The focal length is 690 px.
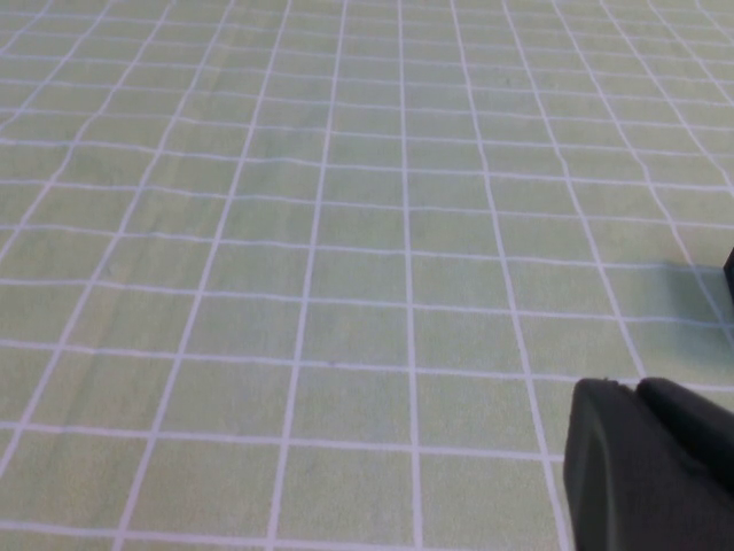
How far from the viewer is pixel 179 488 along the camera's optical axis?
0.239 m

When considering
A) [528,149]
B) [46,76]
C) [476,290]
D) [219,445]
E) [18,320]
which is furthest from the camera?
[46,76]

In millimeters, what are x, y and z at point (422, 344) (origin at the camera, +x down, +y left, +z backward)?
(23, -26, -298)

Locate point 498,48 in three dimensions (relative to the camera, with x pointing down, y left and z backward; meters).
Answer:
(-0.192, -0.107, -0.553)

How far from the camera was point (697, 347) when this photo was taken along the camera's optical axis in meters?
0.306

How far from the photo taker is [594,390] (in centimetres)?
10.5

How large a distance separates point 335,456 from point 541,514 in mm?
74

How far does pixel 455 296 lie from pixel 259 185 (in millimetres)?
132

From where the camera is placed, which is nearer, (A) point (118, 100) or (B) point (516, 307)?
(B) point (516, 307)

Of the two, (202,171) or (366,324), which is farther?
(202,171)

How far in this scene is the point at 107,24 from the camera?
53.7 cm

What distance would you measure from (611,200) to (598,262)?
62mm

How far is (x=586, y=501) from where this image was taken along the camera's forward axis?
0.076 m

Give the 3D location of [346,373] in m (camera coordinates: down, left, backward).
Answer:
(0.034, 0.006, -0.283)

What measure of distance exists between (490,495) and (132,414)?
0.439 ft

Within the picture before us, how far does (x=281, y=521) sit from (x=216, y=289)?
0.400ft

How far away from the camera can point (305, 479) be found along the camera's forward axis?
0.800 feet

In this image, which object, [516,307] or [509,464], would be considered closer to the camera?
[509,464]

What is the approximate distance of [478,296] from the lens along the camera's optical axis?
323mm

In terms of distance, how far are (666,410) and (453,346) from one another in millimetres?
201

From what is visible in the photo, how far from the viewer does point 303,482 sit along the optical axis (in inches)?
9.57

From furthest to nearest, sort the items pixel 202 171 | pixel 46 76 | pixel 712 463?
1. pixel 46 76
2. pixel 202 171
3. pixel 712 463

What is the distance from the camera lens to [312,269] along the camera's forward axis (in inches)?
13.07
